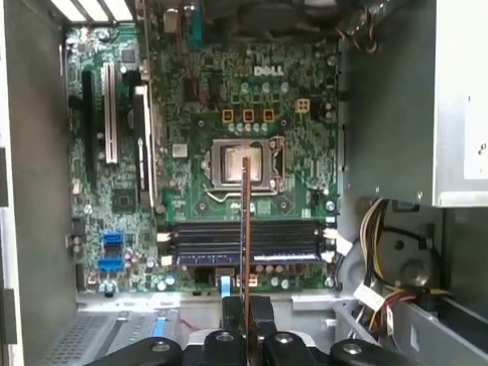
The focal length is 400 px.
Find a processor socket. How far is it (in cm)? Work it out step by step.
Location: (266, 152)
Edges: (203, 163), (283, 164)
Span in the image = sqrt((283 - 203)^2 + (164 - 163)^2) = 80 px
Real span: about 7.3 cm
Distance from the camera = focal length * real span / span in the image = 400 * 7.3 / 80 = 36.5 cm
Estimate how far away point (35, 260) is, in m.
0.295
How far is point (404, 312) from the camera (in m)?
0.339
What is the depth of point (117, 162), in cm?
35.5
